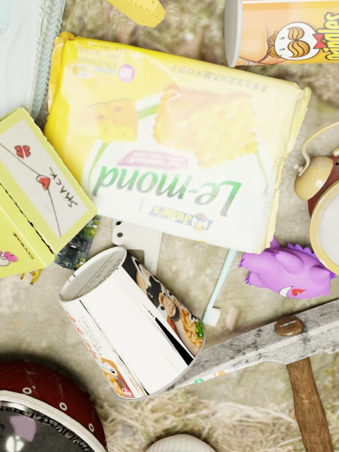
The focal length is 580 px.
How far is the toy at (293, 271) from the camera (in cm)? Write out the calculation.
Endpoints: (242, 255), (330, 284)
Actual span ≈ 9.4 cm
Span in the image = √((330 − 242)² + (284 − 255)²) = 93 px
Depth = focal length × actual span / span in the image = 580 × 9.4 / 93 = 58.6 cm
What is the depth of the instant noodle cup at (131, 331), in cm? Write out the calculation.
Endpoints: (73, 272), (179, 376)
Actual span ≈ 15.6 cm
Span in the image = √((179 − 73)² + (376 − 272)²) = 148 px
Depth = focal length × actual span / span in the image = 580 × 15.6 / 148 = 61.1 cm
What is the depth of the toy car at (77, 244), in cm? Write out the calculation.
Endpoints: (100, 216), (55, 262)
Actual span ≈ 7.1 cm
Span in the image = √((100 − 55)² + (262 − 216)²) = 64 px
Depth = focal length × actual span / span in the image = 580 × 7.1 / 64 = 64.3 cm
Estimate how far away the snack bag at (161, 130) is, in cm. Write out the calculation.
Endpoints: (48, 86), (295, 143)
Actual span ≈ 23.7 cm
Span in the image = √((295 − 48)² + (143 − 86)²) = 253 px
Depth = focal length × actual span / span in the image = 580 × 23.7 / 253 = 54.3 cm
